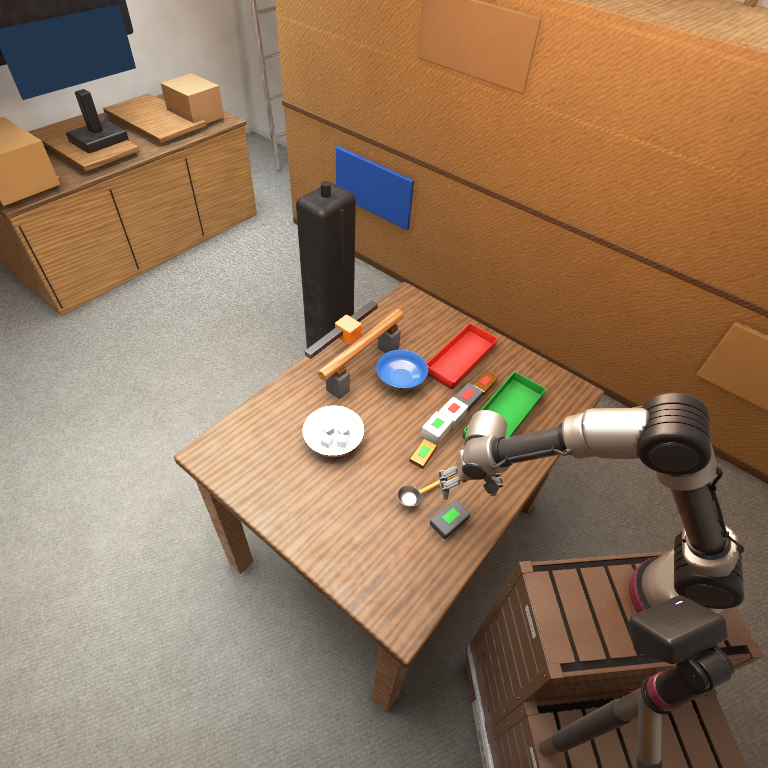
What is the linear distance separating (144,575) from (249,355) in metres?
1.22

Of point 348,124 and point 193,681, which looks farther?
point 348,124

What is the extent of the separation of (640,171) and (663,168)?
8.4 cm

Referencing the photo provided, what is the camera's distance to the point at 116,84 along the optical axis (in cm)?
355.0

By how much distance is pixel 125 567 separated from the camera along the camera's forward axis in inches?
82.89

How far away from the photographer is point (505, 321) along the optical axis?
299.3 cm

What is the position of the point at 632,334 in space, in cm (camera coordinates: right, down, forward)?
(117.3, -23.4, 253.0)

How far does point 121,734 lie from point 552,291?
8.260ft

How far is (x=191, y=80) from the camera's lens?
3135 mm

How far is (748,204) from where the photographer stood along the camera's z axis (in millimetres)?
1930

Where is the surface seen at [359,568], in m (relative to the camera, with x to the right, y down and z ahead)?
(-0.062, 0.468, 1.360)

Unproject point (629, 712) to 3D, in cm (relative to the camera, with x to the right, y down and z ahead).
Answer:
(39.6, 53.0, 86.4)

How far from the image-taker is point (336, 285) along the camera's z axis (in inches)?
94.16

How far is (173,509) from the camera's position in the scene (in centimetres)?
227.7

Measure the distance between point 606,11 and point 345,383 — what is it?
1.59 metres

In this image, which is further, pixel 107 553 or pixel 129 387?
pixel 129 387

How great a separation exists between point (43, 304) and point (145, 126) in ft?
3.83

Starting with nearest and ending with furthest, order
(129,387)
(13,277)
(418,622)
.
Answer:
(418,622)
(129,387)
(13,277)

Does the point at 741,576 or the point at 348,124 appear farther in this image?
the point at 348,124

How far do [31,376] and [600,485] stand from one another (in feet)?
9.30

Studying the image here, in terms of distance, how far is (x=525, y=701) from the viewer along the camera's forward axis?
131.9 cm

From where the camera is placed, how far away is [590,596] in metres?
1.27

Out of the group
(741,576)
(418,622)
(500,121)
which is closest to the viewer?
(741,576)
